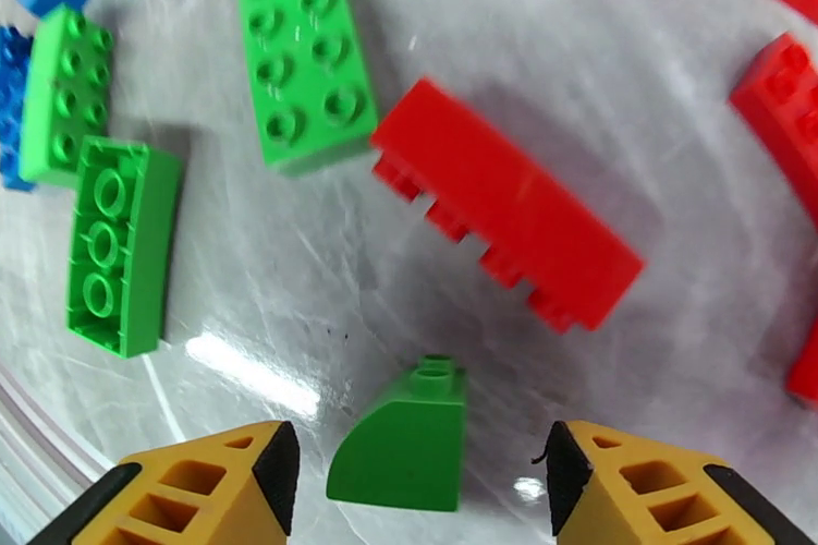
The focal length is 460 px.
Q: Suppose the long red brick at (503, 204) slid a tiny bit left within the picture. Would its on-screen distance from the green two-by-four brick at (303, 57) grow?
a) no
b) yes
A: a) no
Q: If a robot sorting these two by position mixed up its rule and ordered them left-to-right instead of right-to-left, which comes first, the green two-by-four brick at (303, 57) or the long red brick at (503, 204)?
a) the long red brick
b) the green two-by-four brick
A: b) the green two-by-four brick
